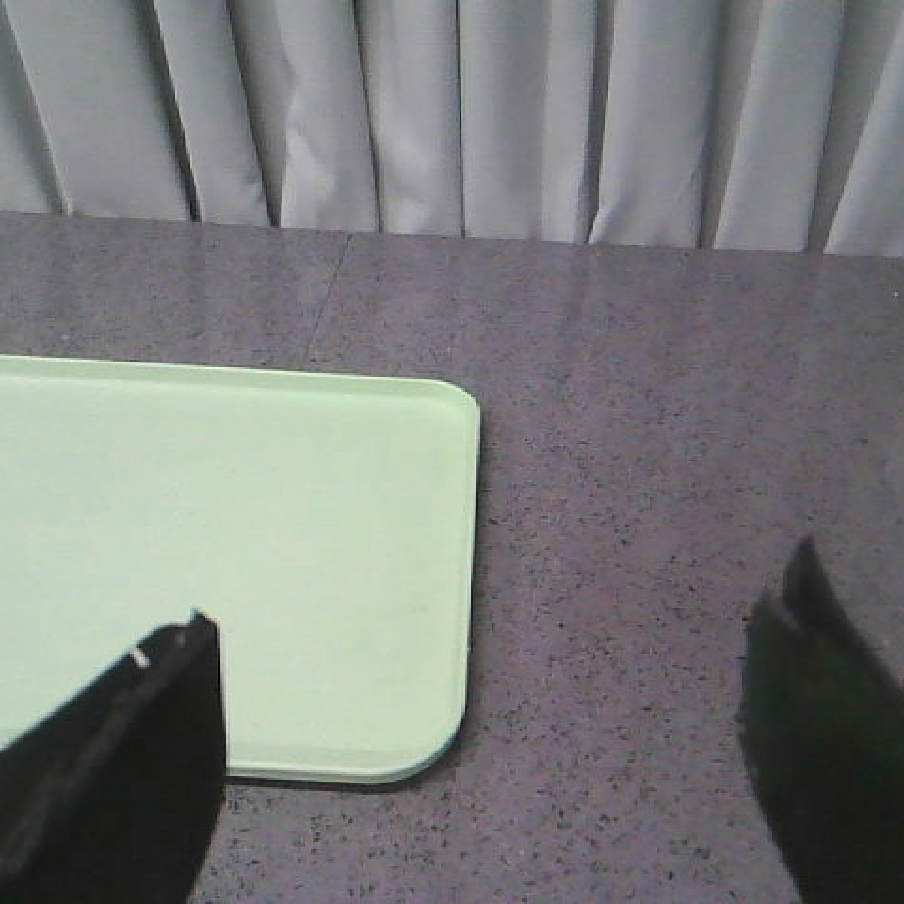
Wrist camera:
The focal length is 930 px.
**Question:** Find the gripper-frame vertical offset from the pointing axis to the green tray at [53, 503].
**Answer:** down 12.1 cm

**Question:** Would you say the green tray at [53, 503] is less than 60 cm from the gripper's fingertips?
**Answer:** yes

